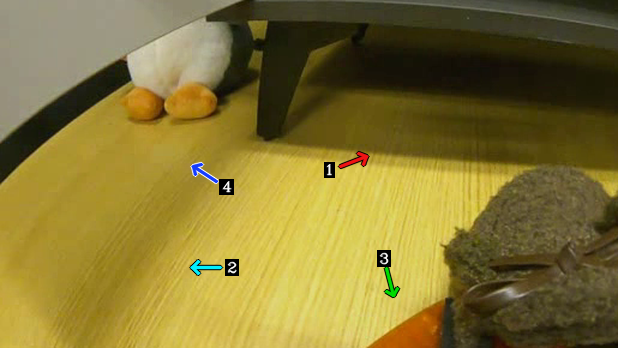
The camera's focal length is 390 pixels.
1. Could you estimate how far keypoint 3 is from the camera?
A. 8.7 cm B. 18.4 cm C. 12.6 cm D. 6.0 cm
B. 18.4 cm
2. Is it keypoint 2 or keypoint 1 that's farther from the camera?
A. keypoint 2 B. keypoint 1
B. keypoint 1
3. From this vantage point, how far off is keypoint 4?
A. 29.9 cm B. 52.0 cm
A. 29.9 cm
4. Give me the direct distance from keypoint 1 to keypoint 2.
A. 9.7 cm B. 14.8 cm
B. 14.8 cm
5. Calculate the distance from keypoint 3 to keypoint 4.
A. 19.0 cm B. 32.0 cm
A. 19.0 cm
